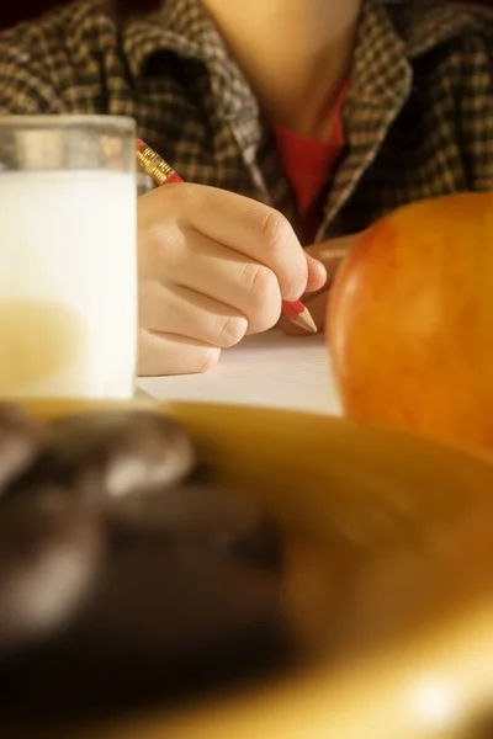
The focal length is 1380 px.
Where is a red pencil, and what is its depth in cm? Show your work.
Position in the image: (170, 176)
Endpoints: (136, 142), (316, 331)
Size in the image = sqrt((316 - 136)^2 + (331 - 142)^2) = 261 px
Real size ≈ 12.2 cm
Distance = focal length * real size / size in the image = 1380 * 12.2 / 261 = 64.5 cm
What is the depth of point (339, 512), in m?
0.324
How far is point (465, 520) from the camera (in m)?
0.310
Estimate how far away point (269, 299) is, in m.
0.600
